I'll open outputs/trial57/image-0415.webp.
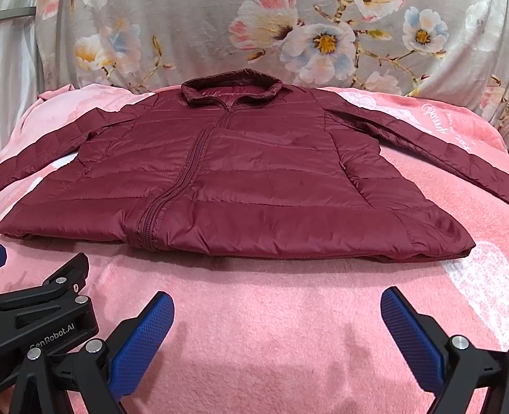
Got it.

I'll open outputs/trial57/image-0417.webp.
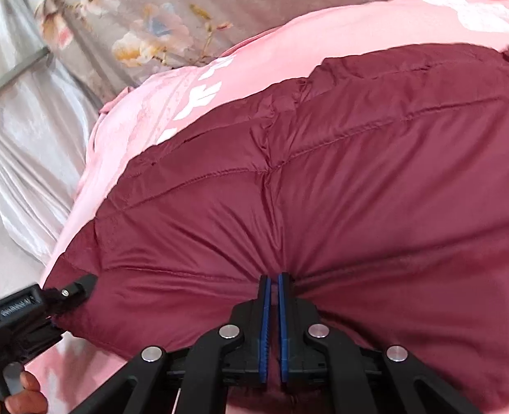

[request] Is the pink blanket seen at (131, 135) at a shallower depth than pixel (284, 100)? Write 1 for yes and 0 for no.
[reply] 0
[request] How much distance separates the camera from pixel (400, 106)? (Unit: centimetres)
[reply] 12.6 centimetres.
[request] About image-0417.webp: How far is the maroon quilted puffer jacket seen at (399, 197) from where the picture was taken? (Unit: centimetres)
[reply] 10.4 centimetres.
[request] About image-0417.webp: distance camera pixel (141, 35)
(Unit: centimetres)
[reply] 54.7 centimetres.
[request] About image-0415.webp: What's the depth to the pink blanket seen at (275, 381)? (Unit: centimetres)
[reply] 11.3 centimetres.
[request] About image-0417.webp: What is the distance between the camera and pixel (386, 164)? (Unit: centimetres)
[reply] 11.3 centimetres.
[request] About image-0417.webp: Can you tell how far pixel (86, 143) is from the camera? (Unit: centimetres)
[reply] 63.2 centimetres.
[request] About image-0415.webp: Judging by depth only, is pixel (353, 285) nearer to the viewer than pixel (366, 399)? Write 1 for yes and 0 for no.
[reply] 0
